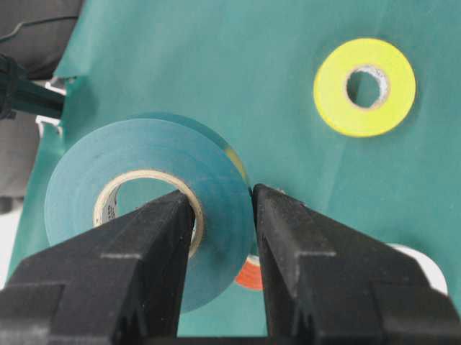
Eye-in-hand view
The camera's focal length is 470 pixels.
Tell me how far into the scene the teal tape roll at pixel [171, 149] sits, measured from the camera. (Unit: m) 0.14 meters.
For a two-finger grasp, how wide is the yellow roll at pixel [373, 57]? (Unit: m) 0.07 meters.
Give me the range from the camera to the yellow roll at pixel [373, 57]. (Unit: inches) 14 inches.
